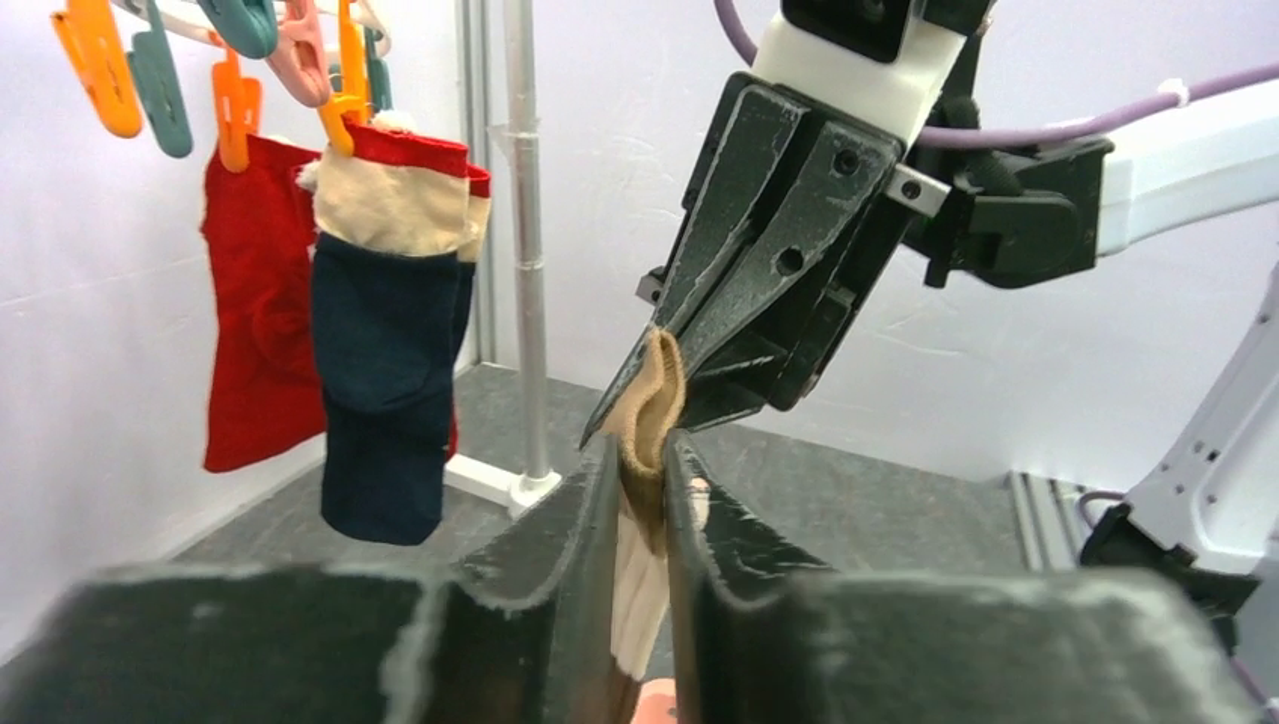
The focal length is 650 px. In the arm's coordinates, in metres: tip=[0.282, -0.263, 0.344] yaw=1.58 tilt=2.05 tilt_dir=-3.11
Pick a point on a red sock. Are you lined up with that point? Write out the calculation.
Red sock: pixel (260, 225)
Spot straight below the gripper: below the picture
Offset right in the picture ≈ -0.230 m
Offset up in the picture ≈ 0.258 m
Picture right, in the arm's axes = (cos(yaw), sin(yaw)) = (cos(1.58), sin(1.58)) = (-0.009, 1.000)
Picture up, in the arm's axes = (-sin(yaw), cos(yaw)) = (-1.000, -0.009)
Move = offset right · picture right + offset up · picture up = -0.230 · (-0.009, 1.000) + 0.258 · (-1.000, -0.009) = (-0.256, -0.232) m
Goal = tip + move = (0.282, -0.263) + (-0.256, -0.232) = (0.026, -0.495) m
Distance to move = √((-0.256)² + (-0.232)²) = 0.345 m
Lined up (within 0.02 m)? 0.345 ≥ 0.02, so no
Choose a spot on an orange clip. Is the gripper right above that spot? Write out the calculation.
Orange clip: pixel (113, 76)
Spot straight below the gripper: below the picture
Offset right in the picture ≈ -0.240 m
Offset up in the picture ≈ 0.188 m
Picture right, in the arm's axes = (cos(yaw), sin(yaw)) = (cos(1.58), sin(1.58)) = (-0.009, 1.000)
Picture up, in the arm's axes = (-sin(yaw), cos(yaw)) = (-1.000, -0.009)
Move = offset right · picture right + offset up · picture up = -0.240 · (-0.009, 1.000) + 0.188 · (-1.000, -0.009) = (-0.186, -0.242) m
Goal = tip + move = (0.282, -0.263) + (-0.186, -0.242) = (0.096, -0.505) m
Distance to move = √((-0.186)² + (-0.242)²) = 0.305 m
Lined up (within 0.02 m)? 0.305 ≥ 0.02, so no
